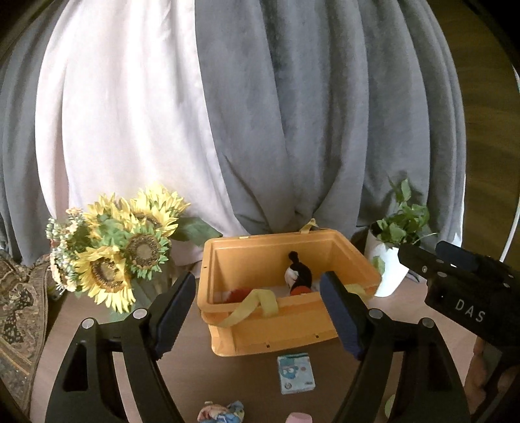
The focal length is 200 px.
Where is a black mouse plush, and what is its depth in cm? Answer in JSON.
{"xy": [300, 273], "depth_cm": 36.6}
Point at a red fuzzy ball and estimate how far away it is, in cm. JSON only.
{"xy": [239, 294], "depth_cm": 34.9}
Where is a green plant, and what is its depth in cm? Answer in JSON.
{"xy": [391, 260], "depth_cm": 34.1}
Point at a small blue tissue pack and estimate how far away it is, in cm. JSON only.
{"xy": [295, 374], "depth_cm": 23.6}
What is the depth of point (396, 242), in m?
0.331
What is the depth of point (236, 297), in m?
0.344
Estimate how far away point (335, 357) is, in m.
0.276
